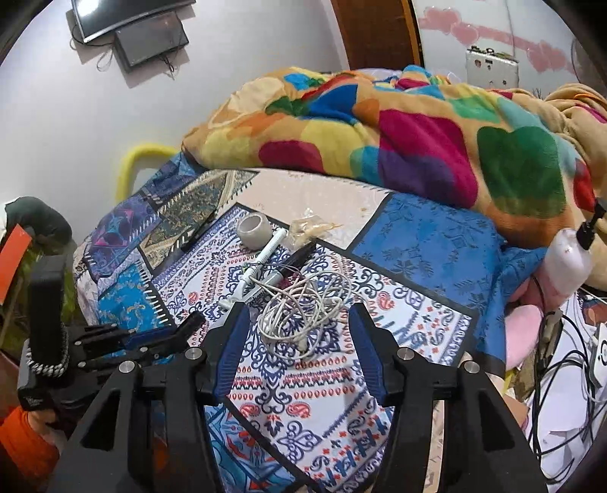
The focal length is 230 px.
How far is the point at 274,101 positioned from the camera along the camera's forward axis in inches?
20.31

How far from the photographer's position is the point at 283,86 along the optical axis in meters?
0.559

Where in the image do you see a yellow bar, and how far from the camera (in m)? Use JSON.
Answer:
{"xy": [129, 159], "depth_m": 0.912}

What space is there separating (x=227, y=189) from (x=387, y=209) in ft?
0.887

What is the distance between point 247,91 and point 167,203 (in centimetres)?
42.7

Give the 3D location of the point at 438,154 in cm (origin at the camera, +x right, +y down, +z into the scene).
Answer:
(18.5, -12.6, 24.5)

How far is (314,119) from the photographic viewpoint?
15.21 inches

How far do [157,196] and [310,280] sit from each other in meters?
0.404

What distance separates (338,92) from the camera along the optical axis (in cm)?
38.6

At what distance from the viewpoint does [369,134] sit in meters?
0.323

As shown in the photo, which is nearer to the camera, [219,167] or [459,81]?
[219,167]

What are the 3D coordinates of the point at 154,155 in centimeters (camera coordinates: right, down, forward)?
(-77.0, -52.0, 103.1)

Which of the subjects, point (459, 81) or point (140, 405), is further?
point (459, 81)

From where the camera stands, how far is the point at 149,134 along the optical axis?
98.2 cm

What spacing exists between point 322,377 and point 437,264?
5.38 inches

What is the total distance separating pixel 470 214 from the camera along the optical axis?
20.6 centimetres

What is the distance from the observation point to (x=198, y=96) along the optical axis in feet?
3.653

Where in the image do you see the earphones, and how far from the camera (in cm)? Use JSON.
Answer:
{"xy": [304, 307], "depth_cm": 19.7}

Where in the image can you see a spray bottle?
(565, 262)

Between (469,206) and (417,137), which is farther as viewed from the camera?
(417,137)
